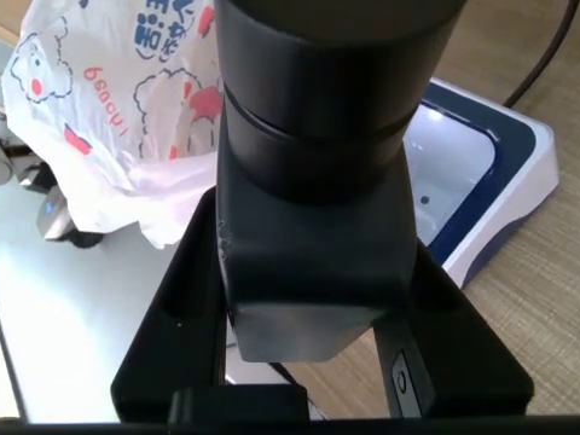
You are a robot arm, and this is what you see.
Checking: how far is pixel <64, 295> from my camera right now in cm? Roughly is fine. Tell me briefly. Approximately 171 centimeters.
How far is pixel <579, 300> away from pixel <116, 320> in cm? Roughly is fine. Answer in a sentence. The distance is about 153 centimeters.
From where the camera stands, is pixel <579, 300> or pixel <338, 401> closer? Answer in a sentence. Pixel <579, 300> is nearer.
